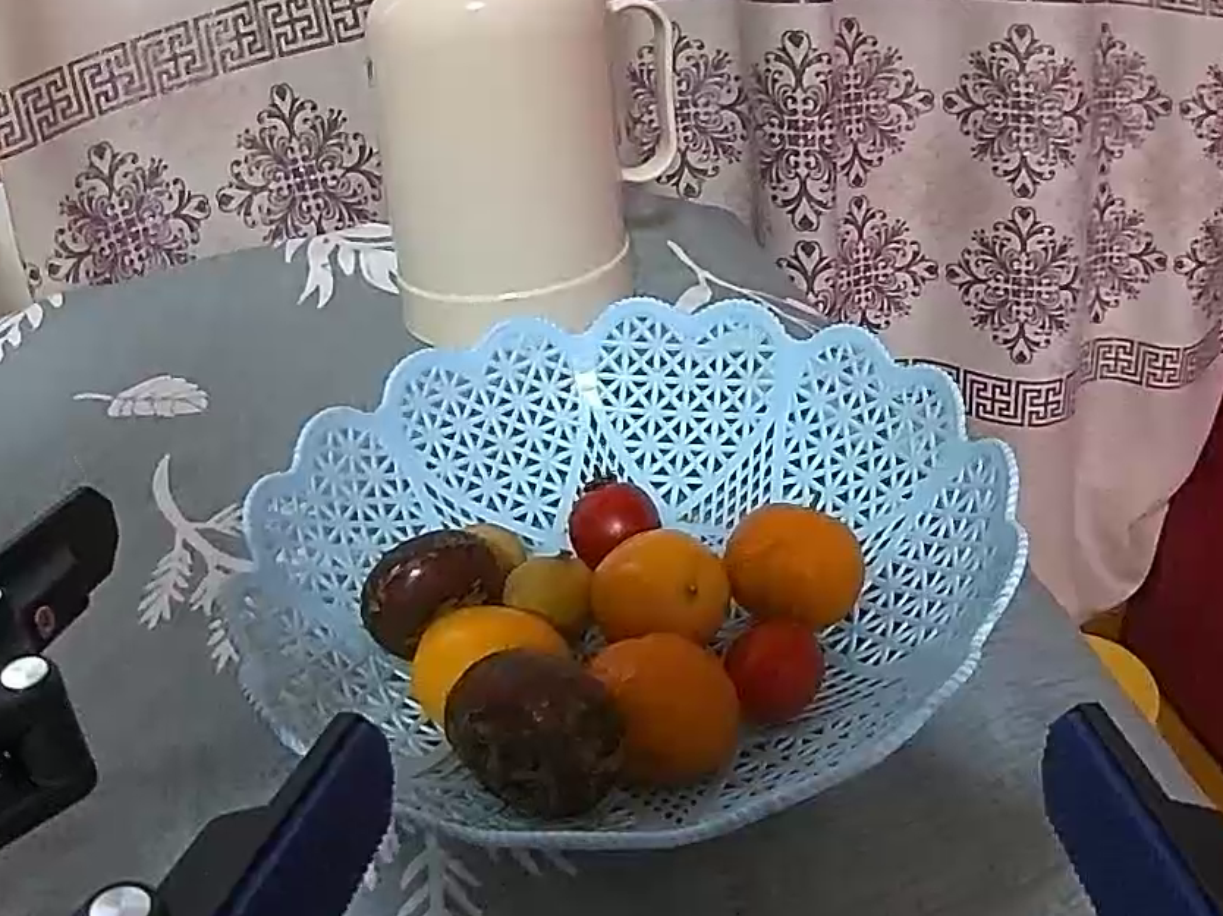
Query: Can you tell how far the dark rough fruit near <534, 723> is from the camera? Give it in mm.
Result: Roughly 182 mm from the viewpoint.
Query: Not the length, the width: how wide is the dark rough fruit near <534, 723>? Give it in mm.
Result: 41 mm, roughly.
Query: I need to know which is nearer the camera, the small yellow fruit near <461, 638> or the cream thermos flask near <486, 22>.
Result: The small yellow fruit is in front.
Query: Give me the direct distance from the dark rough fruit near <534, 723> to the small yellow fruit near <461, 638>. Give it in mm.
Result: Around 45 mm, point to point.
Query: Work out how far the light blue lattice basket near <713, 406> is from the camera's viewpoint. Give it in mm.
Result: 321 mm from the camera.
